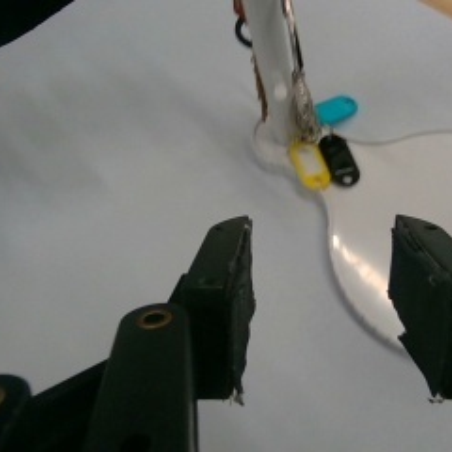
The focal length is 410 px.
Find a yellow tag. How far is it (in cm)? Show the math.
Pixel: (306, 157)
Endpoints: (295, 172), (323, 159)
Apparent span = sqrt((323 - 295)^2 + (172 - 159)^2) = 31 px
Actual span: about 2.3 cm
Depth = focal length * actual span / apparent span = 410 * 2.3 / 31 = 30.4 cm
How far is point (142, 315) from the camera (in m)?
0.07
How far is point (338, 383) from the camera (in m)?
0.25
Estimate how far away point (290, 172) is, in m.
0.32
